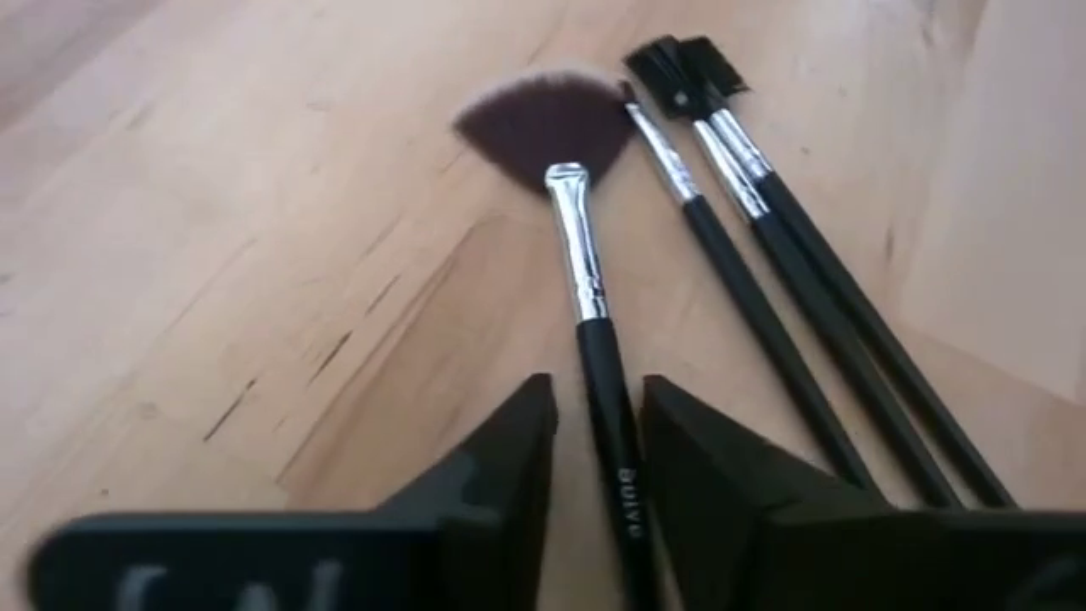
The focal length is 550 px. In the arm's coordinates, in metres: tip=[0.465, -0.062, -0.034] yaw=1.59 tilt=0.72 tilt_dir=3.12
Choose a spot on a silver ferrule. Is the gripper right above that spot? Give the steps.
Silver ferrule: pixel (567, 175)
Where the gripper would land: (598, 406)
Offset right in the picture ≈ -0.007 m
Offset up in the picture ≈ 0.032 m
Picture right, in the arm's axes = (cos(yaw), sin(yaw)) = (cos(1.59), sin(1.59)) = (-0.019, 1.000)
Picture up, in the arm's axes = (-sin(yaw), cos(yaw)) = (-1.000, -0.019)
Move = offset right × picture right + offset up × picture up = -0.007 × (-0.019, 1.000) + 0.032 × (-1.000, -0.019) = (-0.032, -0.008) m
Goal = tip + move = (0.465, -0.062) + (-0.032, -0.008) = (0.433, -0.070) m
Length of the move = √((-0.032)² + (-0.008)²) = 0.033 m
Lined up (within 0.02 m)? 0.033 ≥ 0.02, so no
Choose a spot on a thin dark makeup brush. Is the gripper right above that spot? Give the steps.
Thin dark makeup brush: pixel (703, 60)
Where the gripper would land: (598, 406)
Offset right in the picture ≈ 0.019 m
Offset up in the picture ≈ 0.059 m
Picture right, in the arm's axes = (cos(yaw), sin(yaw)) = (cos(1.59), sin(1.59)) = (-0.019, 1.000)
Picture up, in the arm's axes = (-sin(yaw), cos(yaw)) = (-1.000, -0.019)
Move = offset right × picture right + offset up × picture up = 0.019 × (-0.019, 1.000) + 0.059 × (-1.000, -0.019) = (-0.059, 0.018) m
Goal = tip + move = (0.465, -0.062) + (-0.059, 0.018) = (0.406, -0.044) m
Length of the move = √((-0.059)² + 0.018²) = 0.062 m
Lined up (within 0.02 m)? 0.062 ≥ 0.02, so no
